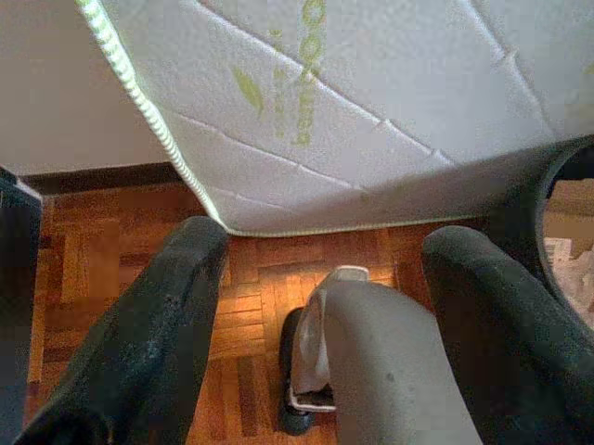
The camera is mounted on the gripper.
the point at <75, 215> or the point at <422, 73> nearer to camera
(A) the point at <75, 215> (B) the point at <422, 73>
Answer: (B)
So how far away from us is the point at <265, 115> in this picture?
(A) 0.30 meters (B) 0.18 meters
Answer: (A)
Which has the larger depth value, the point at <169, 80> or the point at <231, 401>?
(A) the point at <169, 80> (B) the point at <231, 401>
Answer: (B)
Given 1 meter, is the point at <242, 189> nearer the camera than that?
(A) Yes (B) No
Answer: (A)
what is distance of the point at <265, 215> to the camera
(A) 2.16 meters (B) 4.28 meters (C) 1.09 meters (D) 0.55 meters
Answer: (D)
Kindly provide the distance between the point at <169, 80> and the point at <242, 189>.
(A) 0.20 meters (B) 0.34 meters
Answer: (A)
